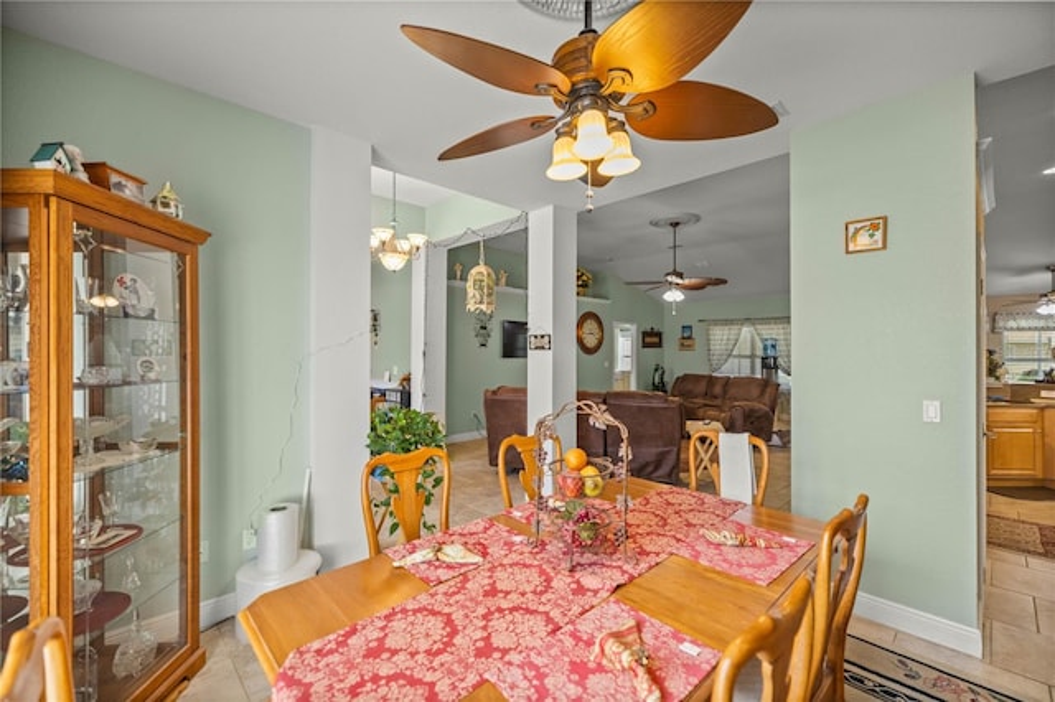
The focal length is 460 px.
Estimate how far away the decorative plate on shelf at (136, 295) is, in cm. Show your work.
Edge pixels: (133, 274), (133, 317)
True size ≈ 17.4 cm
Size in the image = 317 − 274 = 43 px
Distance = focal length × true size / size in the image = 460 × 17.4 / 43 = 186.1 cm
